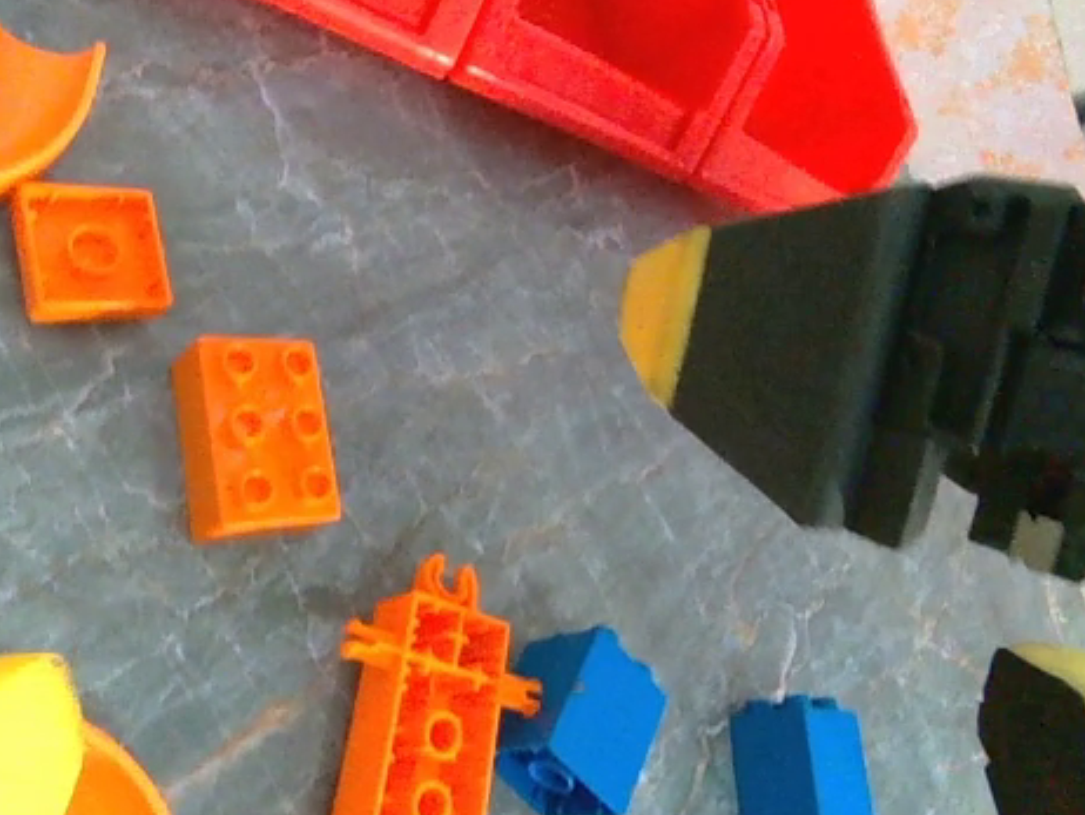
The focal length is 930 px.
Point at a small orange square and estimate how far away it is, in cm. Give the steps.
Position in the image: (92, 259)
Edges: (19, 254), (162, 246)
Apparent size = √((162 - 19)² + (254 - 246)²) = 143 px
Real size ≈ 3.3 cm
Distance = focal length × real size / apparent size = 930 × 3.3 / 143 = 21.5 cm
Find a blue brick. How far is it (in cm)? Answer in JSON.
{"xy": [574, 757], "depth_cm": 23.7}
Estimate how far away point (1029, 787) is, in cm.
8.3
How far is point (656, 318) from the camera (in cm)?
18.1
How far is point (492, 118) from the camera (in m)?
0.360
